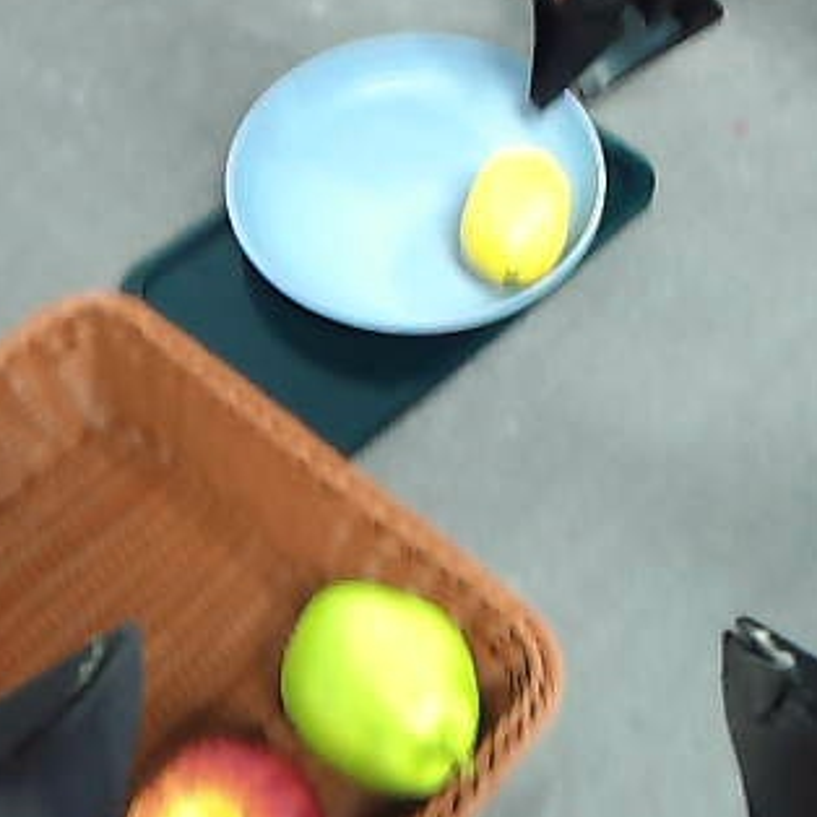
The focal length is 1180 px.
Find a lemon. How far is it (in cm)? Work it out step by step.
Pixel: (516, 212)
Opposite edges: (464, 215), (571, 215)
Apparent size = 571 - 464 = 107 px
Physical size ≈ 5.5 cm
Distance from the camera = focal length × physical size / apparent size = 1180 × 5.5 / 107 = 60.7 cm
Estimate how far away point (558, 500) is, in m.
0.555
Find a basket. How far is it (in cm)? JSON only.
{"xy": [94, 480], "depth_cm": 55.7}
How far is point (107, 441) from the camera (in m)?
0.569
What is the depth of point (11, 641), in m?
0.516
